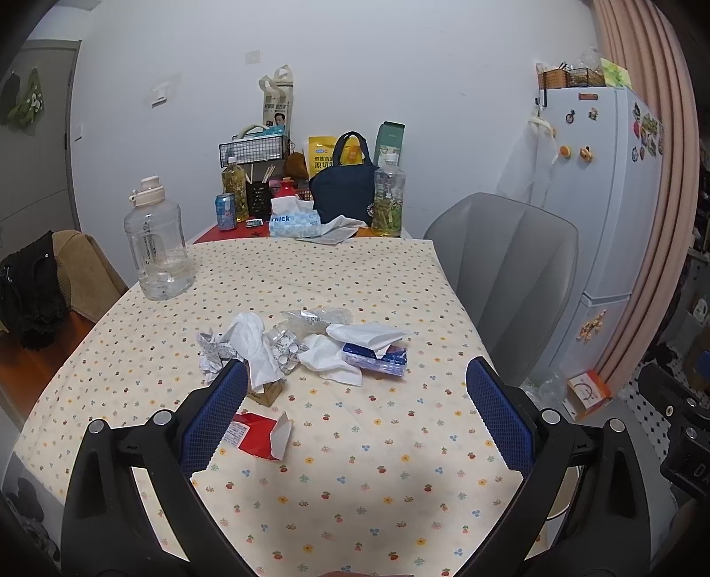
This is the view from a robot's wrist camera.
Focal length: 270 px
<question>How far does the camera sit from point (217, 183)?</question>
<answer>105.1 cm</answer>
<question>What is the distance between the camera and the table at (355, 444)?</question>
<answer>23.4 cm</answer>
<question>Please tell me the depth of the tea bottle at (389, 199) as seen from the camera.</question>
<answer>71.8 cm</answer>
<question>What distance separates the drink can at (226, 212) from the camera?</question>
<answer>77.4 cm</answer>
<question>How much extra distance from the camera does the tissue box at (292, 221) have compared with the torn red wrapper at (260, 436)?</question>
<answer>47.2 cm</answer>
<question>Tell me the distance from the viewpoint to the crushed blue tissue packet at (377, 358).</question>
<answer>29.2 cm</answer>
